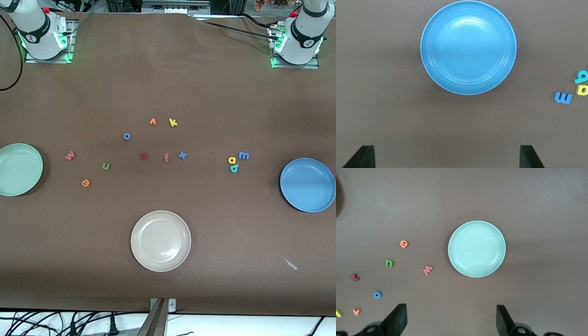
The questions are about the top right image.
Input: The blue plate near (468, 47) sideways from the fingers: how far?
Output: right: 21 mm
Input: wrist view, fingers at the blue plate near (468, 47), up or down?
Output: up
Input: Estimate how much forward motion is left before the fingertips draw even with the blue plate near (468, 47).
Output: 364 mm
